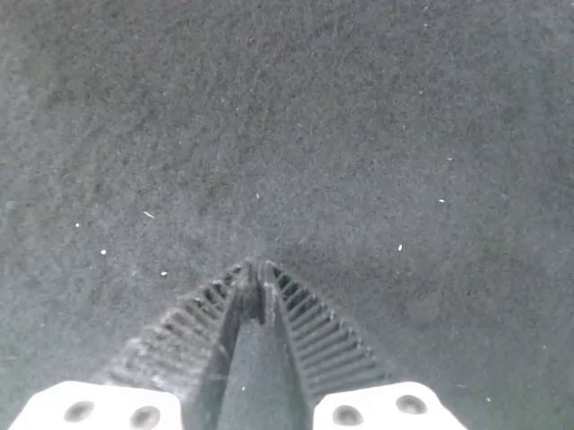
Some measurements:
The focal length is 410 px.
How far is the surface at <134, 82> from where the picture was taken, in centimeters? Digits only. -> 14.8
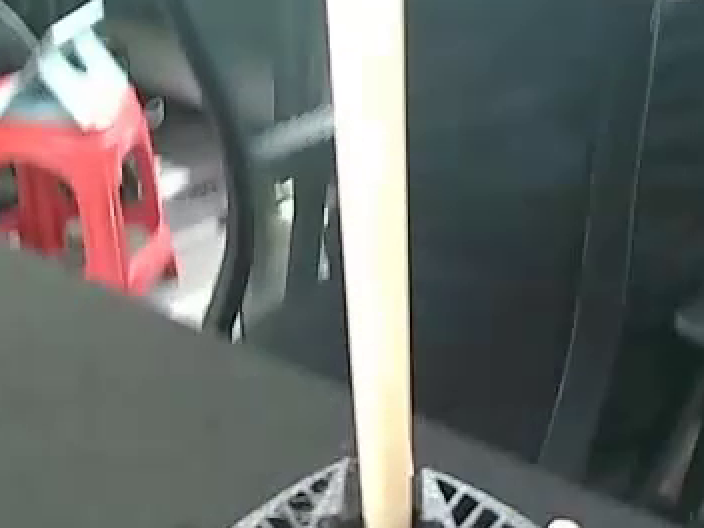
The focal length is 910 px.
How far is the surface at <37, 317> from where the picture was taken, in centimeters? Digits only. -> 51.7
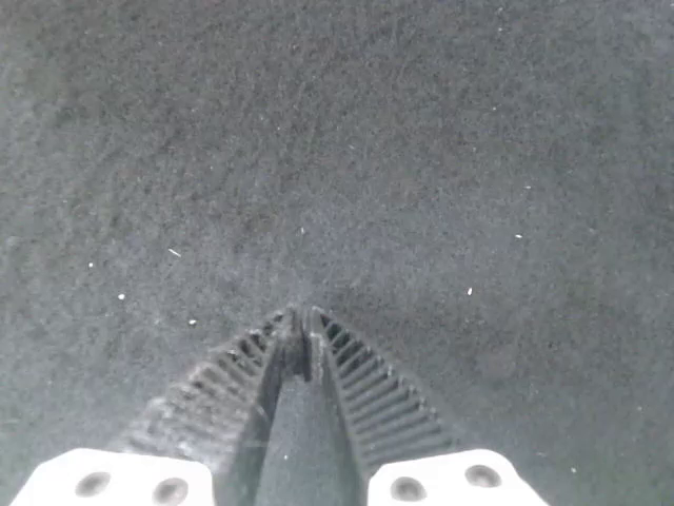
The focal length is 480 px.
How far is the surface at <295, 81> from where the picture was taken, in centimeters? Digits only. -> 14.6
